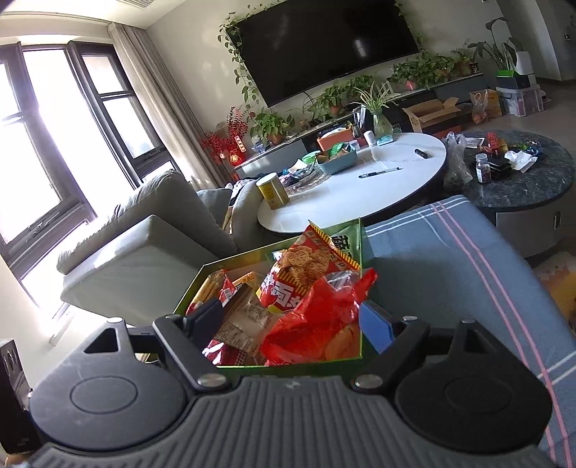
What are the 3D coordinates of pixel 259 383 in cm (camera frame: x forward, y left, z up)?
(5.6, 0.7, -3.4)

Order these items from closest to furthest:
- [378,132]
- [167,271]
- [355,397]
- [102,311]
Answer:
1. [355,397]
2. [167,271]
3. [102,311]
4. [378,132]

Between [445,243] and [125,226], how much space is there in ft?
2.245

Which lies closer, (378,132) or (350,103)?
(378,132)

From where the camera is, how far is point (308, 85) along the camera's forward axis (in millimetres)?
2146

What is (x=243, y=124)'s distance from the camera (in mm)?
2285

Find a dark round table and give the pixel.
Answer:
(522, 187)

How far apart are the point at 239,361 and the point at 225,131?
247.0 centimetres

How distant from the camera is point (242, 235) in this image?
34.45 inches

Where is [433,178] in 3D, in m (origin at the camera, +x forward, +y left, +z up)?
(0.662, -0.399, 0.172)

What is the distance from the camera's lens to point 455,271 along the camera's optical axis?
0.881ft

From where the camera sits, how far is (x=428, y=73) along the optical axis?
1.842 m

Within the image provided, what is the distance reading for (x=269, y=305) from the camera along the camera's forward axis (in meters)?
0.303

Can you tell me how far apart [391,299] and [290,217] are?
613 mm

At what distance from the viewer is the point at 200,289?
0.375 metres

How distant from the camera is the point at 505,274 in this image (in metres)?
0.222

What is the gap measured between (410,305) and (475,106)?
97.36 inches

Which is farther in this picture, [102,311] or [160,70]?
[160,70]
